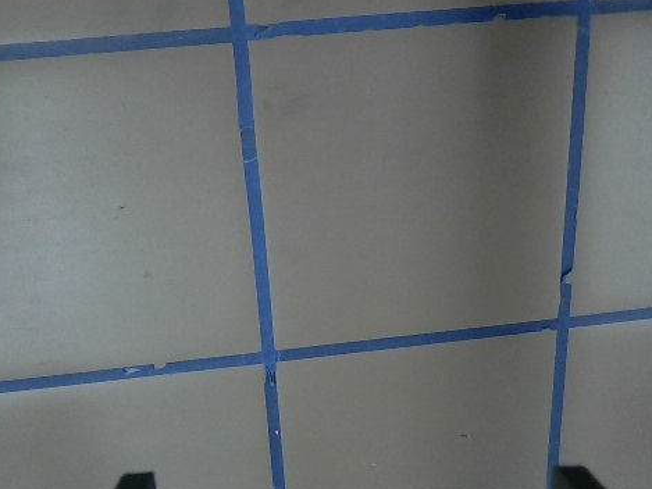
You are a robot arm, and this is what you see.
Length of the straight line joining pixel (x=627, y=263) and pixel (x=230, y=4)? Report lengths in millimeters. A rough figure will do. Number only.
358
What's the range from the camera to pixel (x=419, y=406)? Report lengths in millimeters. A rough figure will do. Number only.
530
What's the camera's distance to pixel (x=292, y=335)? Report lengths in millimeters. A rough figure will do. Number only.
495
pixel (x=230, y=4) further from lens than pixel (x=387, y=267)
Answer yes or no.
no
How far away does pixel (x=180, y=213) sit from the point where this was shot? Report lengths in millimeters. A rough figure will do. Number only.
453
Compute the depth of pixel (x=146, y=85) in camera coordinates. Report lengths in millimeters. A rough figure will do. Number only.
423
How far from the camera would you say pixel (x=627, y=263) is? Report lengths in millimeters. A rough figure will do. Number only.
513
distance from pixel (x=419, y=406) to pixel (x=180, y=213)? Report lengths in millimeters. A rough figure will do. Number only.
250
